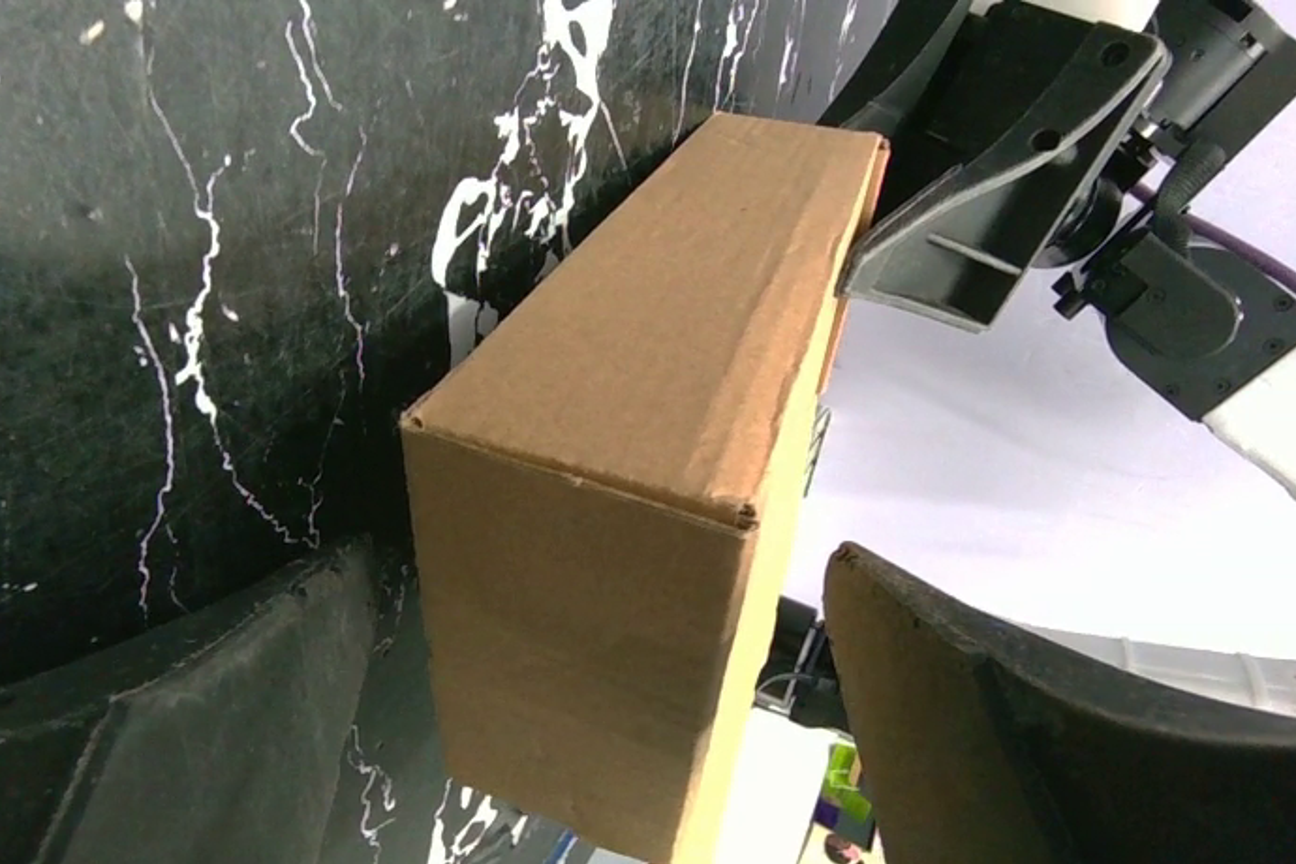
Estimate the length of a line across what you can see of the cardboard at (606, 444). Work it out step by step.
Actual size ≈ 15.6 cm
Edges: (519, 807), (678, 148)
Apparent size = √((678 − 519)² + (807 − 148)²) = 678 px
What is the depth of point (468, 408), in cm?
11.8
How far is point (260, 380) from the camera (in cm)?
11.6
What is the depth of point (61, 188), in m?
0.083
